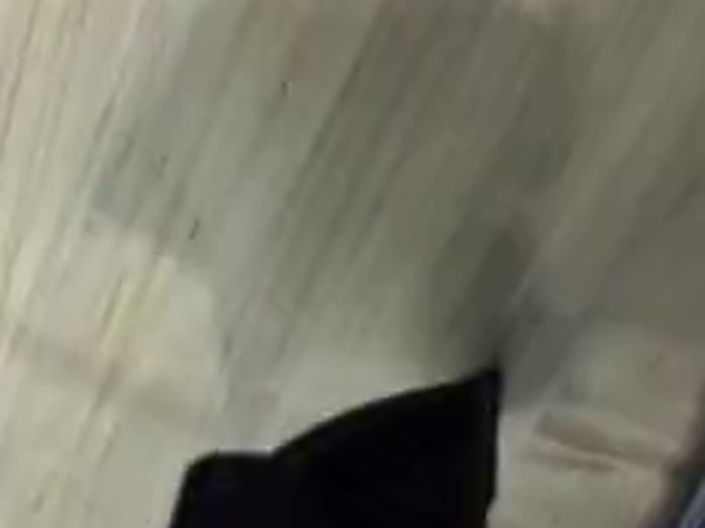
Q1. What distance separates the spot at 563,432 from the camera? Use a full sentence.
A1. The spot at 563,432 sits 20.7 centimetres from the camera.

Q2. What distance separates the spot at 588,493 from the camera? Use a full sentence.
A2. The spot at 588,493 sits 21.3 centimetres from the camera.

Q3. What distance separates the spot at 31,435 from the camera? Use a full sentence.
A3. The spot at 31,435 sits 21.8 centimetres from the camera.

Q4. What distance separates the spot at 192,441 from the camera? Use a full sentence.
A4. The spot at 192,441 sits 21.5 centimetres from the camera.

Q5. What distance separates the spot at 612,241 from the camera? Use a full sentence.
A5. The spot at 612,241 sits 18.8 centimetres from the camera.

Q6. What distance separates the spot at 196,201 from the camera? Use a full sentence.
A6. The spot at 196,201 sits 19.3 centimetres from the camera.

